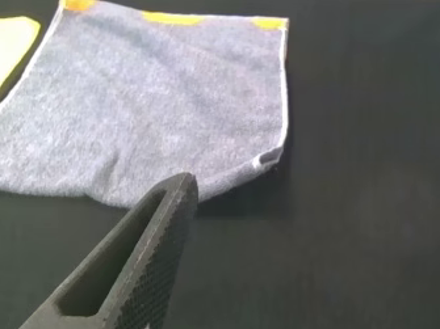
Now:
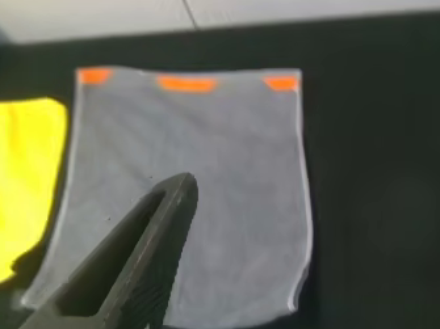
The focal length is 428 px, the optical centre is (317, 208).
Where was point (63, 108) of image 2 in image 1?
[37, 24]
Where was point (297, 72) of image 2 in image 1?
[285, 19]
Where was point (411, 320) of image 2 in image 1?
[394, 209]
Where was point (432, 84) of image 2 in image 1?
[415, 38]
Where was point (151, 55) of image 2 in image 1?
[141, 2]
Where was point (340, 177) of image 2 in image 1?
[320, 93]
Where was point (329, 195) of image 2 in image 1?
[307, 105]
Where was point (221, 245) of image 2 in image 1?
[182, 133]
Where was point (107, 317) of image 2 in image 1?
on the gripper
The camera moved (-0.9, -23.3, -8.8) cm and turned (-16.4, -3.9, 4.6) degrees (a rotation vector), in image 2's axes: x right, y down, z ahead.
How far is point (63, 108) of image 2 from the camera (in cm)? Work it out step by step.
Match in image 1: (37, 24)
Lens distortion: too large to triangulate
Depth ≈ 59.6 cm
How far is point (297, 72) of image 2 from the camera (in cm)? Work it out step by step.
Match in image 1: (285, 19)
Lens distortion: small
With the camera's turn undone = (285, 19) rotated by (16.4, 3.9, -4.6) degrees = (287, -150)
Parallax in y = -150 - 72 = -222 px
Pixels from centre = -150 - 208 = -358 px
Depth = (focal length · move down - pixels from centre · move ahead) / parallax = (428 · (-23.3) - (-358) · (-8.8)) / (-222) = (-9972.4 - 3150.4) / (-222) = -13122.8 / (-222) = 59.1 cm
